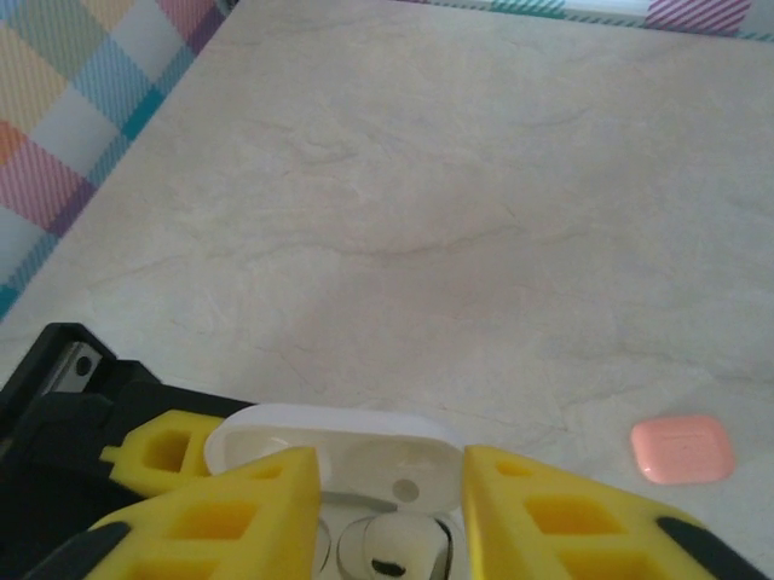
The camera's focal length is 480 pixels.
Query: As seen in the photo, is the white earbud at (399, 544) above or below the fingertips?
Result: Below.
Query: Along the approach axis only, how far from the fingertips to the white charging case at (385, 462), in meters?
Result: Approximately 0.009 m.
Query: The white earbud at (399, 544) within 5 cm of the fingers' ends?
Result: Yes.
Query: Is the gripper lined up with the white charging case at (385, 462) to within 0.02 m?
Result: Yes.
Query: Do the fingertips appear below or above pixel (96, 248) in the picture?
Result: Below.
